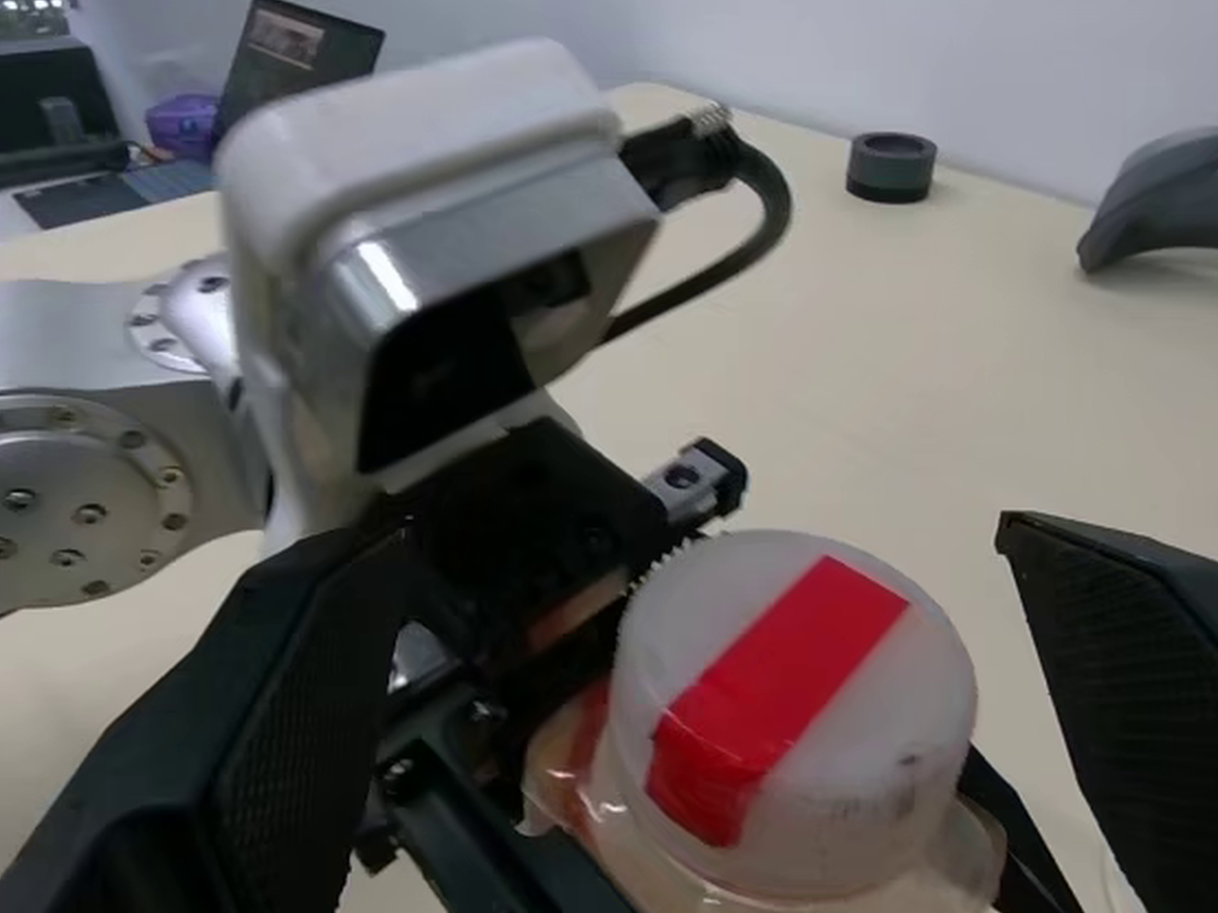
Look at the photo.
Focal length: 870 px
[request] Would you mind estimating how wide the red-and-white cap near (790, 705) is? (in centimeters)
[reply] 3.8 cm, roughly.
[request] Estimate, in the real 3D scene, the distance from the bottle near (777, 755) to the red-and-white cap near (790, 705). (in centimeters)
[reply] Around 0.6 cm.
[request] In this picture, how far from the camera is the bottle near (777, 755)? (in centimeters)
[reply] Roughly 8.5 cm from the viewpoint.
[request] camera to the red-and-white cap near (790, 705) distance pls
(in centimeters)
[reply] It's 9.0 cm away.
